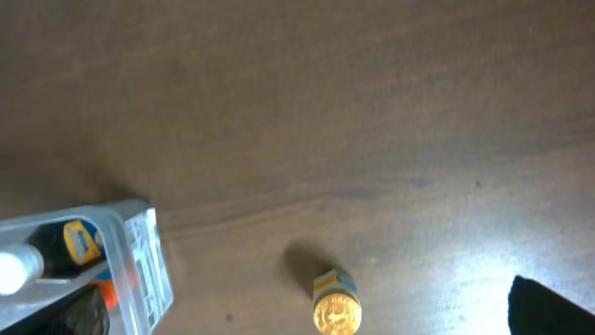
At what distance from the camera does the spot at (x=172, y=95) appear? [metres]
0.354 metres

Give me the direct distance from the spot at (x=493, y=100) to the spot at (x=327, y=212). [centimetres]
17.8 centimetres

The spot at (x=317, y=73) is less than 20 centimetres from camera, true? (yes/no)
No

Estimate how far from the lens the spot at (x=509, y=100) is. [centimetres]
34.1 centimetres

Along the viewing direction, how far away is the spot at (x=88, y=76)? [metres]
0.356 metres

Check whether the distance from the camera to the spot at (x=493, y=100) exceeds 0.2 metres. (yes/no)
Yes

